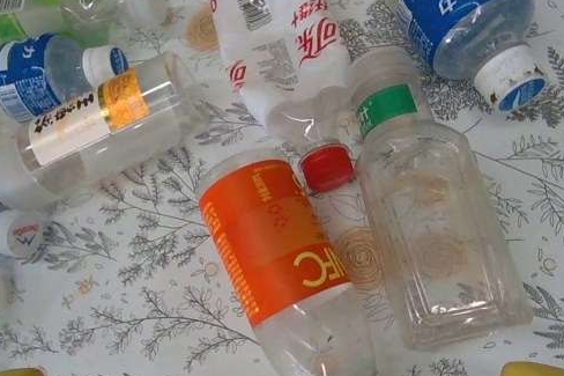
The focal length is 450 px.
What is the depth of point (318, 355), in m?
0.212
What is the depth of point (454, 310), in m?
0.193
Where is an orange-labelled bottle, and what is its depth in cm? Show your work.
Location: (283, 274)
Opposite edges: (252, 327), (349, 281)
Size in the image = √((349 - 252)² + (327 - 281)²) = 107 px
Real size ≈ 5.3 cm
Distance = focal length · real size / size in the image = 450 · 5.3 / 107 = 22.3 cm
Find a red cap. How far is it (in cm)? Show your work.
Location: (332, 167)
Opposite edges: (319, 147), (335, 188)
Size in the image = √((335 - 319)² + (188 - 147)²) = 44 px
Real size ≈ 2.7 cm
Distance = focal length · real size / size in the image = 450 · 2.7 / 44 = 27.6 cm
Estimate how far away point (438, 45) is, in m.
0.246
